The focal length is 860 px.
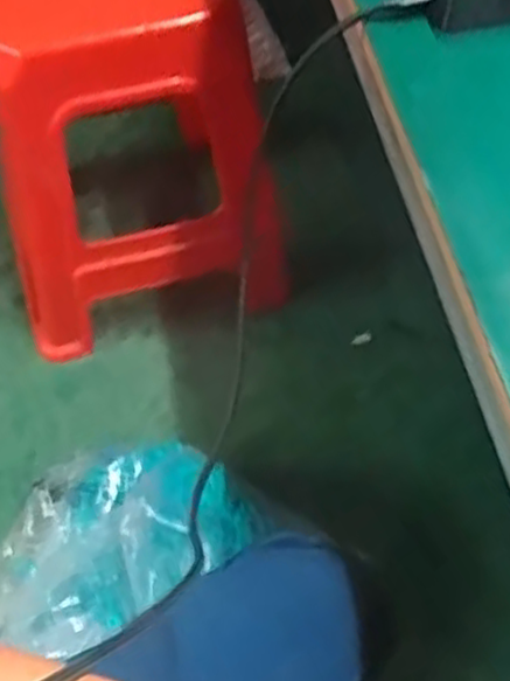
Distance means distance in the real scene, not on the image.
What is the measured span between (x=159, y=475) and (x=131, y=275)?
0.999ft

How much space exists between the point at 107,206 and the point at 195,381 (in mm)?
338

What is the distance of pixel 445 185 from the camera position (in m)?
0.443

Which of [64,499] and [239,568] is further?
[64,499]

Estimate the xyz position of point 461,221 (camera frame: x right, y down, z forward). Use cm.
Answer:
(10.1, -5.8, 43.1)

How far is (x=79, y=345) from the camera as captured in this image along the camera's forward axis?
1.216 m

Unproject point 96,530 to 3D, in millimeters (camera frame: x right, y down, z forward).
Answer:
(-166, 199, 888)

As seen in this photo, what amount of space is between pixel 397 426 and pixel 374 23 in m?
0.712

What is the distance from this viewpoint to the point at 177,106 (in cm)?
131.5

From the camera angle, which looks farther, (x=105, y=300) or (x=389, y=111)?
(x=105, y=300)

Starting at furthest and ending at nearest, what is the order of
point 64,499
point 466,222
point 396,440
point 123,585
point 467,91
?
point 396,440
point 64,499
point 123,585
point 467,91
point 466,222

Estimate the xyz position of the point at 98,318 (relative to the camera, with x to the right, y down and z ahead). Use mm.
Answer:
(-216, -30, 1187)

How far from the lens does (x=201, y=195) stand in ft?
4.779

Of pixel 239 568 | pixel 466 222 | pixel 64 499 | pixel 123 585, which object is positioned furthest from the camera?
pixel 64 499

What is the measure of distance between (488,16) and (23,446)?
2.949 feet

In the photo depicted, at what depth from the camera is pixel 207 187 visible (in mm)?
1450

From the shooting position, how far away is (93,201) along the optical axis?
4.538 feet

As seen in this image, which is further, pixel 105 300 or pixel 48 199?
pixel 105 300

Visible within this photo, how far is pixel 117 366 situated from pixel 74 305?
134 millimetres

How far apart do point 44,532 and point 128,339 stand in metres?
0.343

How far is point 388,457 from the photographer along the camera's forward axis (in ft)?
3.767

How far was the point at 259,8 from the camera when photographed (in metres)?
1.322

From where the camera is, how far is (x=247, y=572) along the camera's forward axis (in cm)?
60.1
